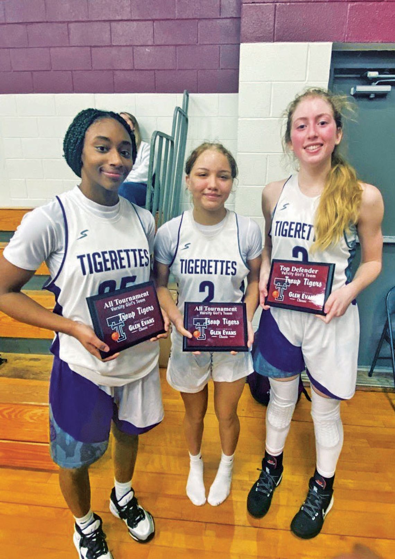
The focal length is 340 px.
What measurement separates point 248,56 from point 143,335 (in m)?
1.84

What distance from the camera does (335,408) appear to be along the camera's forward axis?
1.41m

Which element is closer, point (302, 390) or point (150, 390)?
point (150, 390)

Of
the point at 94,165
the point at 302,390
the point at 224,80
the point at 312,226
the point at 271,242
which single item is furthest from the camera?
the point at 224,80

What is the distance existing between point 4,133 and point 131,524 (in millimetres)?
3167

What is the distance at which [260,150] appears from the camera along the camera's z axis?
87.5 inches

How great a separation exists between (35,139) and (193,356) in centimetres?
268

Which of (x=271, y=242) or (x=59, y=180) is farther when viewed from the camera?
(x=59, y=180)

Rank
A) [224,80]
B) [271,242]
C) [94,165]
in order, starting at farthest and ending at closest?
1. [224,80]
2. [271,242]
3. [94,165]

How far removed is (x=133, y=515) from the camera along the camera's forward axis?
4.76 ft

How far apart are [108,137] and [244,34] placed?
153 centimetres

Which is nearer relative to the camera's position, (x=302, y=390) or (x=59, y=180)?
(x=302, y=390)

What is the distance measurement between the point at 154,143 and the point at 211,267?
43.9 inches

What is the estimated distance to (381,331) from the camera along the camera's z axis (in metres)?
2.58

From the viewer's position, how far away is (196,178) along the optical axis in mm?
1233

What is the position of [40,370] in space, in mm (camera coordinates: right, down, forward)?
(-972, 564, 2113)

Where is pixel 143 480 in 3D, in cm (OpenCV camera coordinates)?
(-27, 101, 173)

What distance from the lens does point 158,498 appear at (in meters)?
1.62

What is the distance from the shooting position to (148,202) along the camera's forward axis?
2.20 meters

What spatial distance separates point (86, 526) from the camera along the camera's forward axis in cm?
132

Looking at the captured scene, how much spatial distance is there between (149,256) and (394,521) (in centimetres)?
158

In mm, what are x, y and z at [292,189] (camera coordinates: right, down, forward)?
(372, -353, 1341)

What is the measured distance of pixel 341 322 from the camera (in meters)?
1.30
